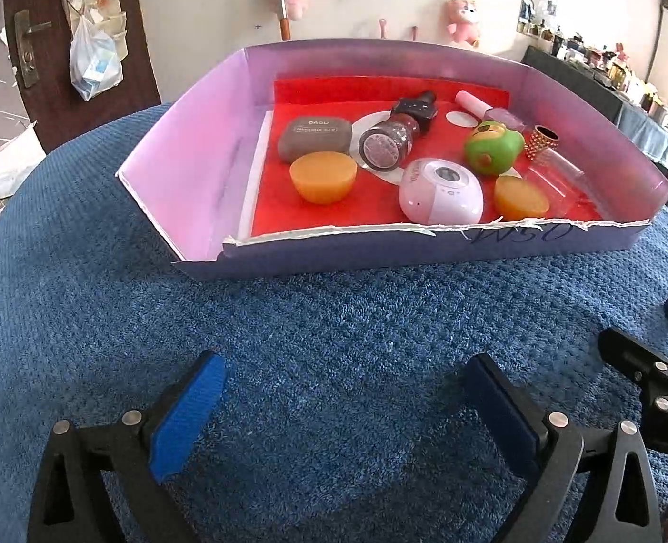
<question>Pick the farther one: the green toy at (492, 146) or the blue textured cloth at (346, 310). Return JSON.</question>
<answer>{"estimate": "green toy"}</answer>
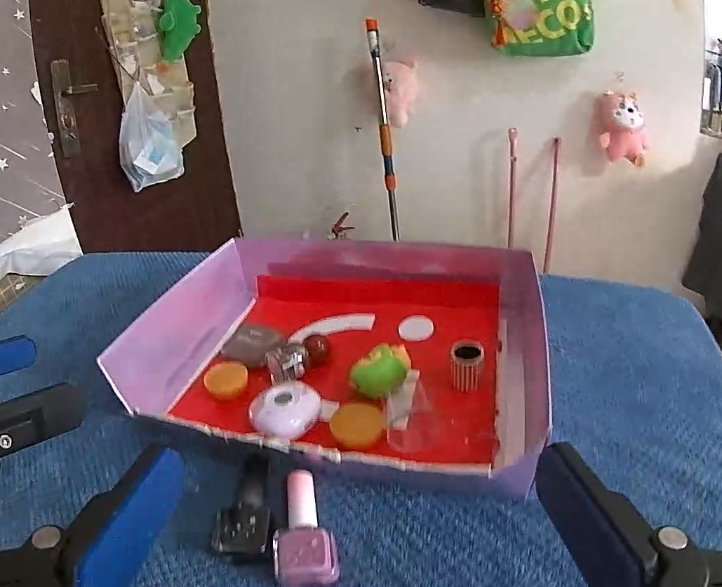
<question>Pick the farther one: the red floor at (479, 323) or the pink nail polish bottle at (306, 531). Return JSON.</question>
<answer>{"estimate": "red floor"}</answer>
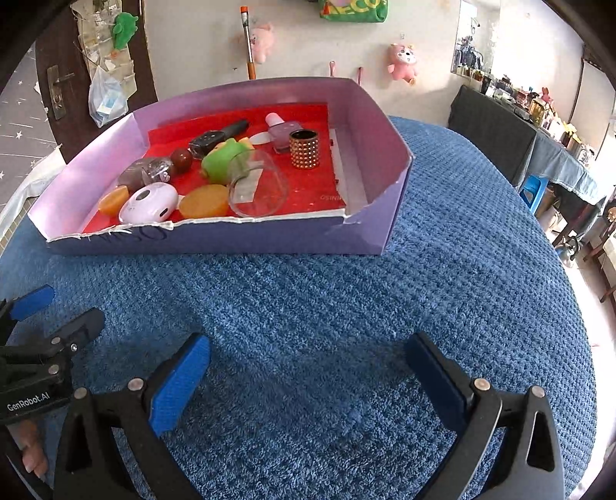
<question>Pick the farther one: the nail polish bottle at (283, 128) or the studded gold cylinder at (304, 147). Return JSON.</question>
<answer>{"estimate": "nail polish bottle"}</answer>
